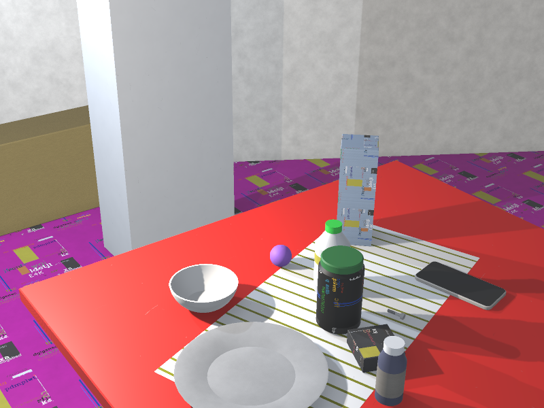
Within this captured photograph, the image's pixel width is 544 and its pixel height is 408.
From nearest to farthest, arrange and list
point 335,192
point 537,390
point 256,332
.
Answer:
point 537,390, point 256,332, point 335,192

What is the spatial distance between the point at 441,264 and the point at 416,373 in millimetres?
326

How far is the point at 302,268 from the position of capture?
144.0cm

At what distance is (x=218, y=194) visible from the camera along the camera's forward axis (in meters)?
2.947

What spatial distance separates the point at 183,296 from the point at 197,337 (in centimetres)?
13.2

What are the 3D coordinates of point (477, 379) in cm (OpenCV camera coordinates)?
(32.2, 27.4, 116.3)

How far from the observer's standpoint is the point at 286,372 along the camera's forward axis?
1167mm

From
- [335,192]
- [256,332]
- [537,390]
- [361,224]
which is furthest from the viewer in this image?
[335,192]

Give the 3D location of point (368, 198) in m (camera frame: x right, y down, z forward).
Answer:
(0.191, -0.010, 1.467)

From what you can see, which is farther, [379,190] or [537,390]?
[379,190]

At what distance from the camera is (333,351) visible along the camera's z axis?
1.219 meters

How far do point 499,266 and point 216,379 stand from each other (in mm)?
630

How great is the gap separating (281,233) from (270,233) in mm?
21

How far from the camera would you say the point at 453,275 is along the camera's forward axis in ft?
4.621

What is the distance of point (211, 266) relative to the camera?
4.484 ft

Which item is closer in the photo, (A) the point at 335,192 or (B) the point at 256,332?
(B) the point at 256,332

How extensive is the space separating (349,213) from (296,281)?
190 mm

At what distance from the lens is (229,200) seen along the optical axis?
2.994m

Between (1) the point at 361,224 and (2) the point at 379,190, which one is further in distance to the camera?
(2) the point at 379,190

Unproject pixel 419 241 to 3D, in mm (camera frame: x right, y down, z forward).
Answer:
(306, 77, 1538)

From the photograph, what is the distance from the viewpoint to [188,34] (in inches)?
101.72

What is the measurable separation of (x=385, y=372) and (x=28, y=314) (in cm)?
185.5

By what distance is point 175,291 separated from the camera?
4.350 ft
